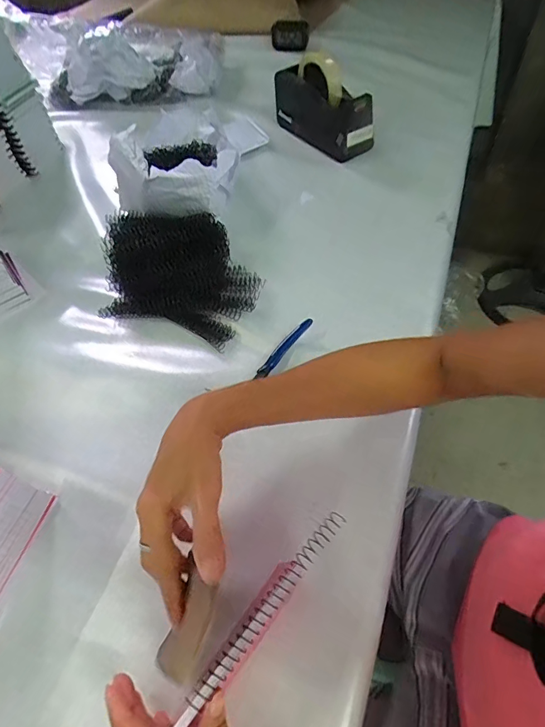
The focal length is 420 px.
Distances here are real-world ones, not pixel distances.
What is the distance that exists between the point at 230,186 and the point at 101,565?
0.542 metres

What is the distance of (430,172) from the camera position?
0.975 m

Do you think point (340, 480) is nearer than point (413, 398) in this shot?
No

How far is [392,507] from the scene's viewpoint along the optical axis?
40.2 cm

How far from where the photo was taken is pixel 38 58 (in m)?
1.000

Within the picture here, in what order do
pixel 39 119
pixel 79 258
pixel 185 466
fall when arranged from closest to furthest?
pixel 185 466 < pixel 79 258 < pixel 39 119

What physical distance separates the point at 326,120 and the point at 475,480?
1107mm

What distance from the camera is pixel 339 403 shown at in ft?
1.220

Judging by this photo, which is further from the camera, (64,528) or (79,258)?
(79,258)

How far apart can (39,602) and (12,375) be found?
0.879 ft

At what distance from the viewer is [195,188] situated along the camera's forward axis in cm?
59.7

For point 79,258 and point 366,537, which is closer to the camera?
point 366,537

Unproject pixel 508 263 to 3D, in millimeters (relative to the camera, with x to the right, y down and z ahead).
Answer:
(1044, -440, 1856)

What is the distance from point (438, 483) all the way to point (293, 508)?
1076mm

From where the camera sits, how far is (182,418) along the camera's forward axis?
0.322m

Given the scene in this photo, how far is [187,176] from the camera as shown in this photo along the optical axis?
579 millimetres

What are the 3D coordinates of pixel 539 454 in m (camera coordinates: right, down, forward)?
(0.780, 0.264, 1.225)

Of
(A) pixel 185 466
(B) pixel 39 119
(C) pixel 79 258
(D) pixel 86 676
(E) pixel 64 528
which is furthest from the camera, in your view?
(B) pixel 39 119

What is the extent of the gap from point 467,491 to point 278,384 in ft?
3.987

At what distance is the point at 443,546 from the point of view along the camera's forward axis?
19.93 inches

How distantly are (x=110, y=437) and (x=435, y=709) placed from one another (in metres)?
0.439

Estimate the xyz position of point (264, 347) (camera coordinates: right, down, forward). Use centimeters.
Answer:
(-0.9, -1.9, 50.7)

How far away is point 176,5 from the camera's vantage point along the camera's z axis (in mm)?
1201
